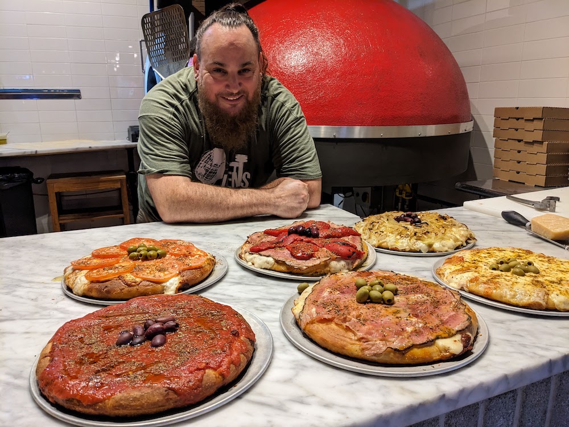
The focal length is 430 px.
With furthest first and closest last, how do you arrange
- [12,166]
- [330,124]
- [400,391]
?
[12,166]
[330,124]
[400,391]

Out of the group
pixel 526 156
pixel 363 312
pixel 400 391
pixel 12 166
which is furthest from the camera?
pixel 12 166

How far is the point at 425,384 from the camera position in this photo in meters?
0.80

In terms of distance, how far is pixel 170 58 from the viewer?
12.2 ft

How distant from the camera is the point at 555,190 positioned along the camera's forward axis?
2.38m

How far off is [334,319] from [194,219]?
109 cm

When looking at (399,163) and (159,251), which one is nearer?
(159,251)

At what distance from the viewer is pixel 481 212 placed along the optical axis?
6.64 ft

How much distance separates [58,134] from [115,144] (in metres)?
0.96

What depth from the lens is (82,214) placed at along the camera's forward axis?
4734 mm

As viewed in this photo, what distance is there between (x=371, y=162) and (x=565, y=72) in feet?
6.39

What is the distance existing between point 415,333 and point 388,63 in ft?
7.53

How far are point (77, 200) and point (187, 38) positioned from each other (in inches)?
115

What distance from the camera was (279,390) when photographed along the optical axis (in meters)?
0.78

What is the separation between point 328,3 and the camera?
2.97 metres

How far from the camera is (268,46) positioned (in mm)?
2885

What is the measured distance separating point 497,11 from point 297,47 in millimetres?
2248

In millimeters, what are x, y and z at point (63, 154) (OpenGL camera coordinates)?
(-2641, 711, -5195)

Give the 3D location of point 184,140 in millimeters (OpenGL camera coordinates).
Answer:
(-481, 352, -2096)

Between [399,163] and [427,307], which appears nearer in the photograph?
[427,307]

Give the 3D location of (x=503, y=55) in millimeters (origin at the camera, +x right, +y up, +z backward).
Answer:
(1956, 1408, -3877)

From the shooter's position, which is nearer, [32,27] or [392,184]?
[392,184]

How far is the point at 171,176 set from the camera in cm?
194
